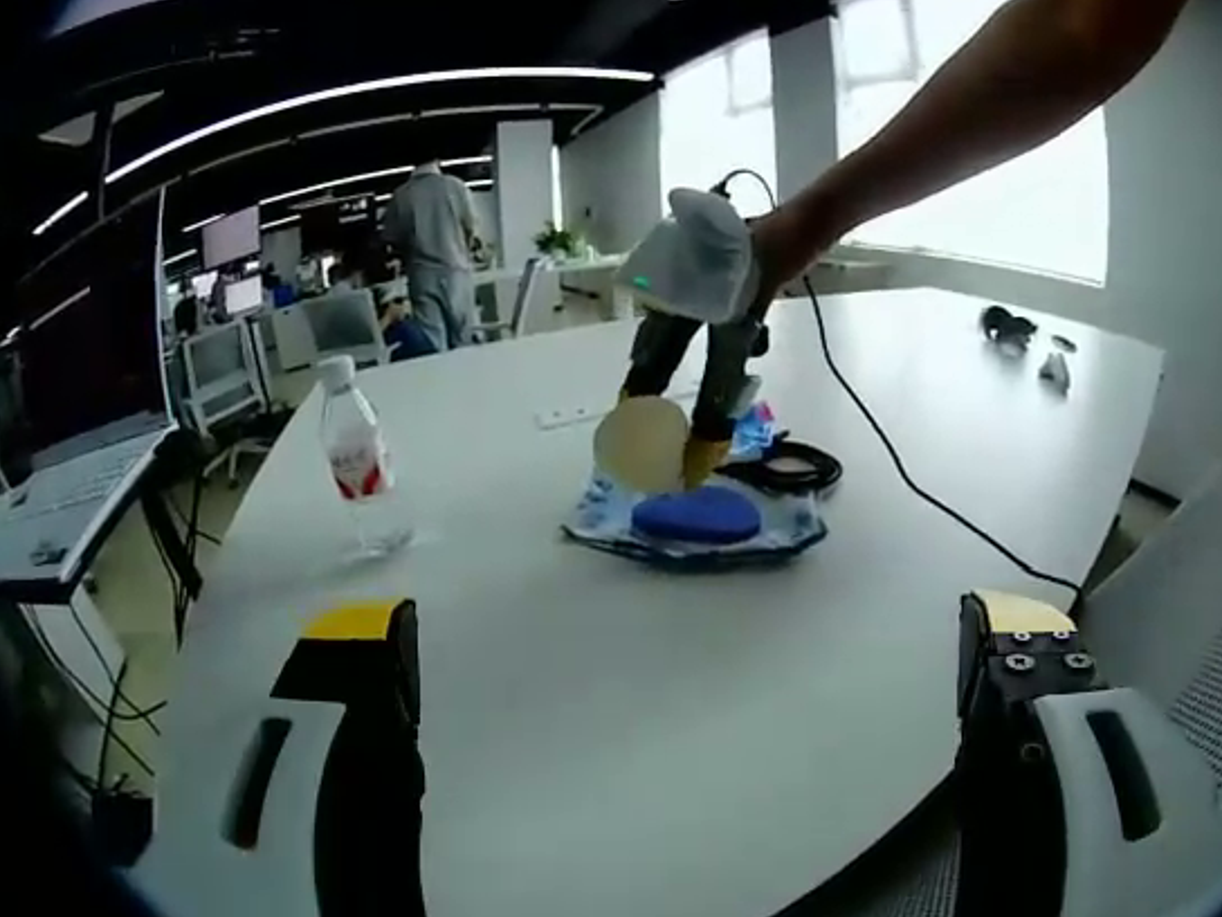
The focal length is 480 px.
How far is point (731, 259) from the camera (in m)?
0.26
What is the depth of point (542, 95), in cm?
456.7
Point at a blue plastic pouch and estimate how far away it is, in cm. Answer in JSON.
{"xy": [697, 520], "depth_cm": 38.9}
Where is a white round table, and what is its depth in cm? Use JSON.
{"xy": [585, 682], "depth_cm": 24.9}
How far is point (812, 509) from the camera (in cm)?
37.9
